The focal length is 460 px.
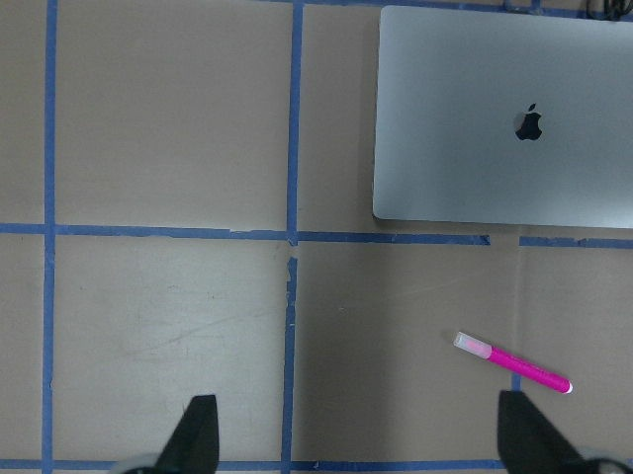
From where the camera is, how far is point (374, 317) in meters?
0.470

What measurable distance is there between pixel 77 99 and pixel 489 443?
0.546 m

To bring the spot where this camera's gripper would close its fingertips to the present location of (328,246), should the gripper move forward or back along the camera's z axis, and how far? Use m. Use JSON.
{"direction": "forward", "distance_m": 0.303}

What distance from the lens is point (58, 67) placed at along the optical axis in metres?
0.441

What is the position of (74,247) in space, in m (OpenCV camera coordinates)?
(-0.243, 0.011, 0.450)

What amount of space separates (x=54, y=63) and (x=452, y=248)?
17.03 inches

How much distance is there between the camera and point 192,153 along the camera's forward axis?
45.2cm

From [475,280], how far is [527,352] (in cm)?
9.5

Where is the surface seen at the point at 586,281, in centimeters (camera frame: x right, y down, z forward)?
(27.9, 4.8, 48.1)

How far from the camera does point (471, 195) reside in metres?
0.462

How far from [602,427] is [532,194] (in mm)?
266

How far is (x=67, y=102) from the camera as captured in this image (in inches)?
17.44

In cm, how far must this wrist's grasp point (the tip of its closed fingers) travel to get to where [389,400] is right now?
33.9

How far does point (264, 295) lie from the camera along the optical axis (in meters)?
0.463

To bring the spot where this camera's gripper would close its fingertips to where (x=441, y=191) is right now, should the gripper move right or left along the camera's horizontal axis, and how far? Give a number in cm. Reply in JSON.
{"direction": "right", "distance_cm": 10.9}

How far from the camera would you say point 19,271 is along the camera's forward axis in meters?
0.449

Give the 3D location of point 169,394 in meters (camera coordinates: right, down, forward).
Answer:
(-0.153, 0.161, 0.463)

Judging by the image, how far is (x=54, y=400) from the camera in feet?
1.499

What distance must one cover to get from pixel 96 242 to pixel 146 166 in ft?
0.296

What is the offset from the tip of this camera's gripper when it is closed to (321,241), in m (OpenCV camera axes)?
(-0.011, -0.053, 0.303)

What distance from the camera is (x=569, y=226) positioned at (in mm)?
476

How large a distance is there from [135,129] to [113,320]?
0.191 meters
